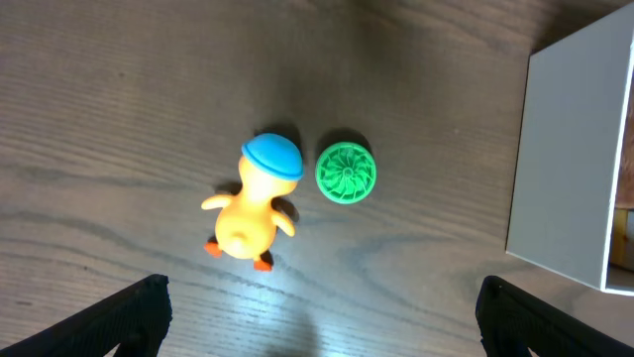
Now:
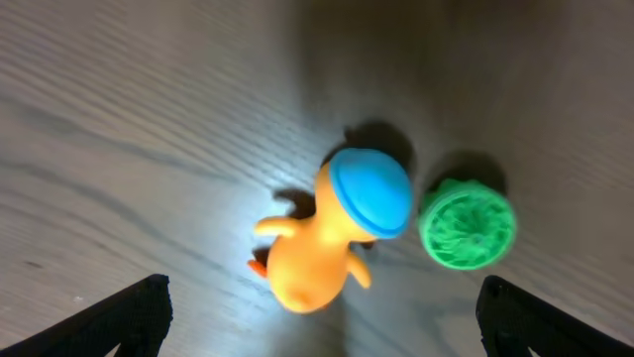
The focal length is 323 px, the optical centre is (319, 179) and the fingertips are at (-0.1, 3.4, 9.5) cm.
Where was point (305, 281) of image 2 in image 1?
[241, 226]
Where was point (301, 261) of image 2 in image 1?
[237, 216]
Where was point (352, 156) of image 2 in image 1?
[255, 138]
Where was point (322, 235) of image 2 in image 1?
[249, 196]
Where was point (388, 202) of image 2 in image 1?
[285, 157]
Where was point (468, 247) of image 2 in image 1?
[347, 180]
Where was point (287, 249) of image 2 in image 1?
[226, 213]
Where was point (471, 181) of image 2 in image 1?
[339, 142]
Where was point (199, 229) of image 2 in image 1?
[163, 232]
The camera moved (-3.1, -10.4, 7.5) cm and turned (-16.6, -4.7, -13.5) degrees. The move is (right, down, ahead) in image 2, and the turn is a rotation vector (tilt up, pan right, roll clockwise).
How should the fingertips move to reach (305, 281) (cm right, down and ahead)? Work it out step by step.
Match in image 1: (241, 226)
Lens distortion: small
With the camera's turn undone = (241, 226) rotated by (16.6, 4.7, 13.5) degrees = (270, 116)
Shift in y = 116 - 281 = -165 px
Pixels from centre = 116 - 179 = -63 px
Depth = (focal length × move down - pixels from centre × move ahead) / shift = (323 × (-10.4) - (-63) × 7.5) / (-165) = (-3359.2 - (-472.5)) / (-165) = -2886.7 / (-165) = 17.5 cm
Right of the camera = (x - centre x) × depth / focal length = (305 - 319) × 17.5 / 323 = -0.8 cm
Down from the camera = (y - centre y) × depth / focal length = (281 - 179) × 17.5 / 323 = 5.5 cm
From the fingertips = (right, down, depth) - fingertips = (-0.8, 5.5, 17.5) - (-0.1, 3.4, 9.5) = (-0.7, 2.1, 8.0) cm
Between the fingers? no
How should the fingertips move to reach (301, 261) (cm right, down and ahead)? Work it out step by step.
Match in image 1: (237, 216)
Lens distortion: small
With the camera's turn undone = (237, 216) rotated by (16.6, 4.7, 13.5) degrees = (268, 105)
Shift in y = 105 - 261 = -156 px
Pixels from centre = 105 - 179 = -74 px
Depth = (focal length × move down - pixels from centre × move ahead) / shift = (323 × (-10.4) - (-74) × 7.5) / (-156) = (-3359.2 - (-555)) / (-156) = -2804.2 / (-156) = 18.0 cm
Right of the camera = (x - centre x) × depth / focal length = (301 - 319) × 18.0 / 323 = -1.0 cm
Down from the camera = (y - centre y) × depth / focal length = (261 - 179) × 18.0 / 323 = 4.6 cm
From the fingertips = (right, down, depth) - fingertips = (-1.0, 4.6, 18.0) - (-0.1, 3.4, 9.5) = (-0.9, 1.2, 8.5) cm
Between the fingers? no
